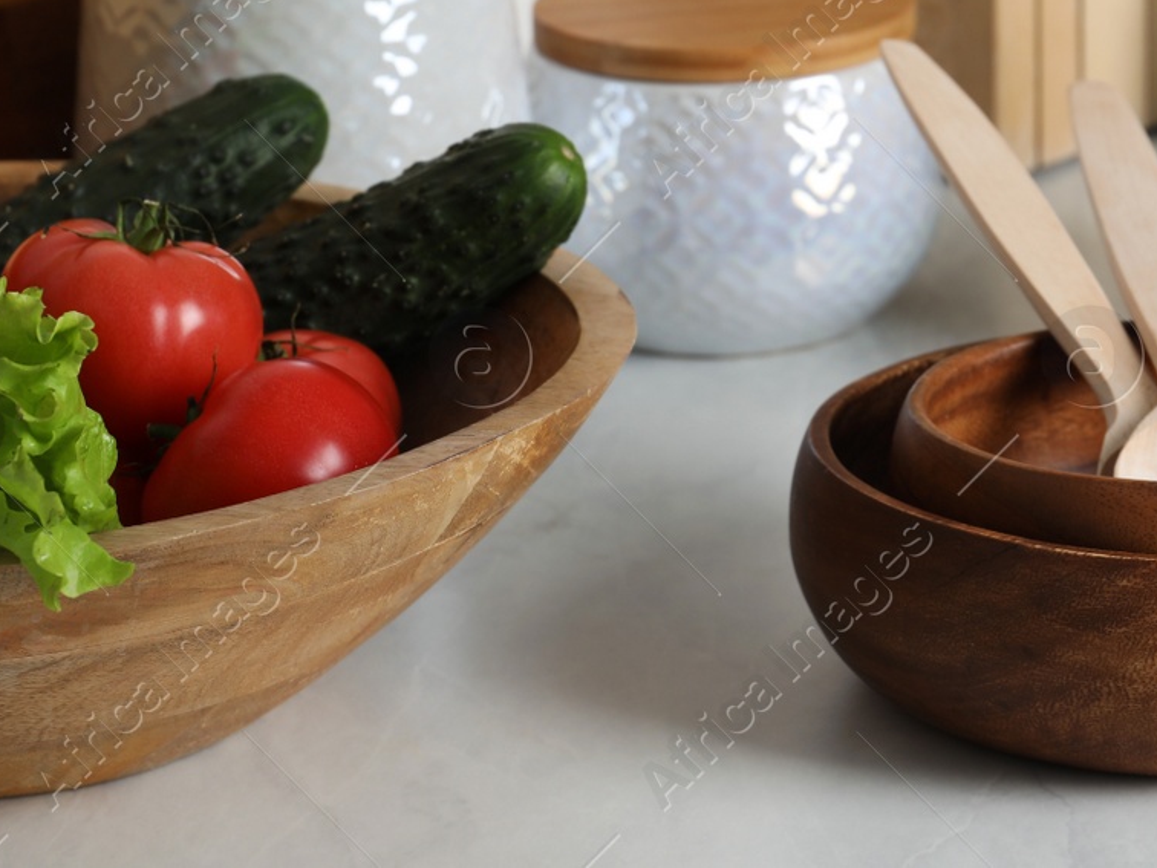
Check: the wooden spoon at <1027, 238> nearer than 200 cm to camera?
yes

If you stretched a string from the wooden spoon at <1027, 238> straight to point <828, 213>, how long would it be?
150 mm

